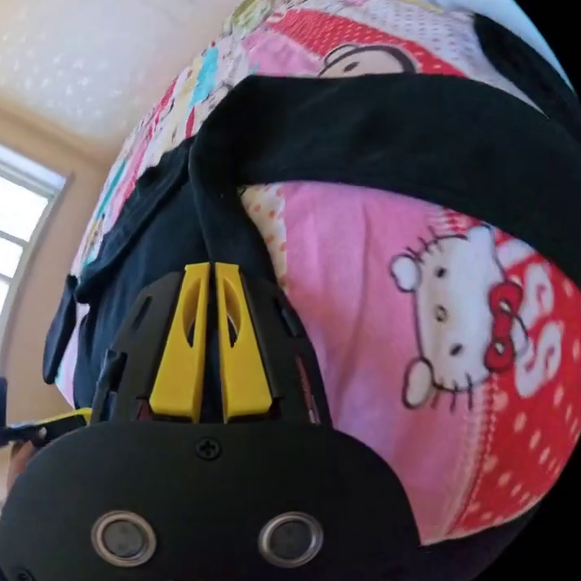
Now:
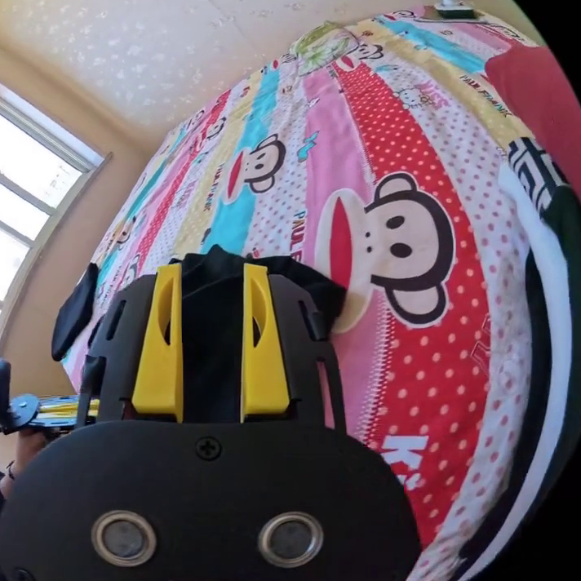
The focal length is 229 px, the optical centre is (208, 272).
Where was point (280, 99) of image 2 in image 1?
[221, 62]
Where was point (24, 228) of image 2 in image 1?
[1, 266]
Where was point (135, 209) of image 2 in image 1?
[104, 207]
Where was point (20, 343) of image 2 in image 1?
[13, 381]
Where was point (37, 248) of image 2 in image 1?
[17, 284]
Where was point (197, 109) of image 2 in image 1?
[147, 109]
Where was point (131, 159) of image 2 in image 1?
[92, 175]
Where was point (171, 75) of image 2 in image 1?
[116, 82]
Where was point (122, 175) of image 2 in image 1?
[88, 192]
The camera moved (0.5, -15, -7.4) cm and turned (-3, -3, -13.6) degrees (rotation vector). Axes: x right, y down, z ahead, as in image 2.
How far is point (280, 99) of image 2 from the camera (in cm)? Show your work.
In image 1: (221, 62)
Lens distortion: too large to triangulate
Depth ≈ 67.4 cm
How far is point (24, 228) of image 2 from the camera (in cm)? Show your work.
In image 1: (1, 266)
Lens distortion: too large to triangulate
Depth ≈ 152.0 cm
